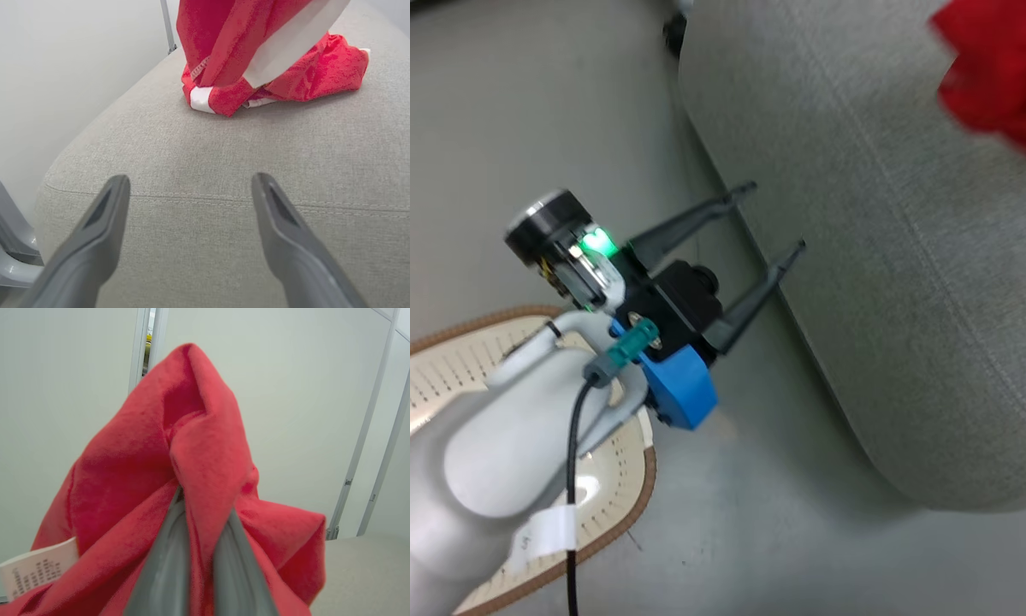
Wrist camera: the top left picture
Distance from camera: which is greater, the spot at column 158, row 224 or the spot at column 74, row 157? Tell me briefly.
The spot at column 74, row 157.

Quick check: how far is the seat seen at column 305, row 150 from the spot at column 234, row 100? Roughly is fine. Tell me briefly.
About 99 mm.

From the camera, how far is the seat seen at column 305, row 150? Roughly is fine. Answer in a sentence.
The camera is 309 mm from the seat seen at column 305, row 150.

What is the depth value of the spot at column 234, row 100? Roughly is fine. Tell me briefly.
About 360 mm.

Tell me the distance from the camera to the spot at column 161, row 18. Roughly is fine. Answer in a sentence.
The camera is 1383 mm from the spot at column 161, row 18.

